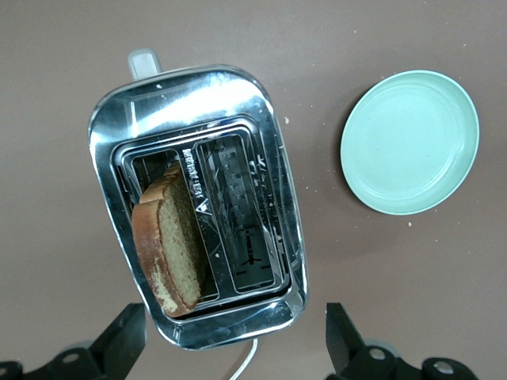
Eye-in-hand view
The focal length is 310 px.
The forward offset of the mint-green plate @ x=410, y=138 from the gripper's fingertips along the tool axis is 285 mm.
The forward offset of the toaster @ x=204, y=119 from the gripper's fingertips along the tool axis is 80 mm.
The sideways correction needed to align the end effector with the toaster is 29 mm left.
